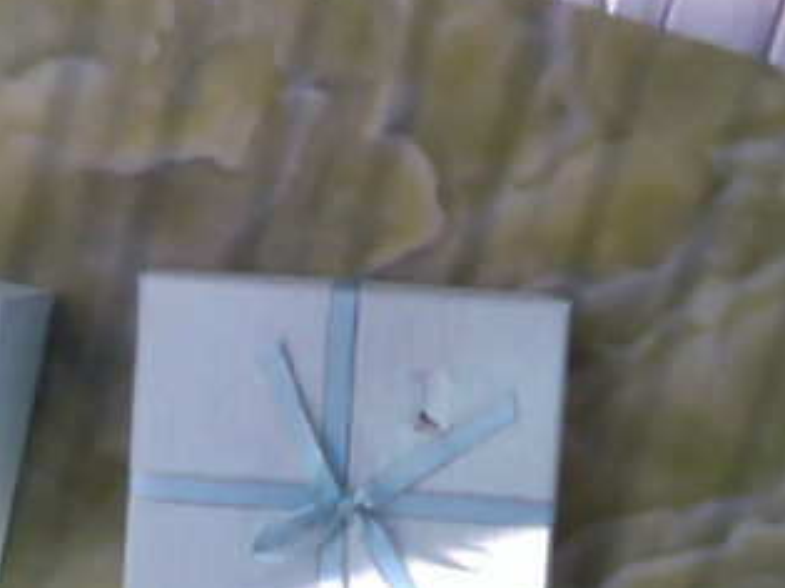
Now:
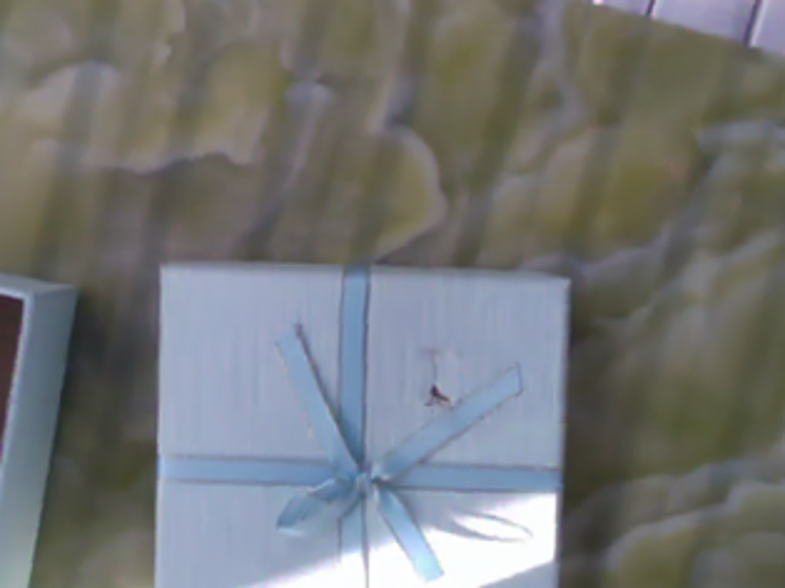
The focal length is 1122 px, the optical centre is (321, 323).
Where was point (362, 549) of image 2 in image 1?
[342, 577]
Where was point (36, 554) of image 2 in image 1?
[0, 568]
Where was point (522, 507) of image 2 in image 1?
[512, 540]
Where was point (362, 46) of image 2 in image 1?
[361, 48]
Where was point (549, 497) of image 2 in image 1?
[541, 530]
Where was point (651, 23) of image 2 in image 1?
[665, 34]
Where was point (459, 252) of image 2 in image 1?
[456, 269]
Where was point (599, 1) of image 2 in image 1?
[611, 9]
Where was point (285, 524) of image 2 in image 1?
[261, 549]
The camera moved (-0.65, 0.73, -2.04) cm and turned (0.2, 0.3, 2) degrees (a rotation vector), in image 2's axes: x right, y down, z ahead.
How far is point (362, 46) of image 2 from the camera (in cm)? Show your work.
In image 1: (361, 48)
Lens distortion: small
Without the rotation = (361, 48) rotated by (-0.2, -0.3, -2) degrees = (346, 51)
Disparity in x = 346 - 362 = -16 px
Pixels from centre = 346 - 321 = 25 px
Depth = (focal length * move right - pixels from centre * move ahead) / disparity = (1122 * (-0.65) - 25 * (-2.04)) / (-16) = (-729.3 - (-51)) / (-16) = -678.3 / (-16) = 42.4 cm
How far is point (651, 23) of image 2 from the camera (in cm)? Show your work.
In image 1: (665, 34)
Lens distortion: small
Without the rotation = (665, 34) rotated by (-0.2, -0.3, -2) degrees = (648, 27)
Disparity in y = 27 - 23 = 4 px, too small to triangulate
Depth ≈ 41.4 cm
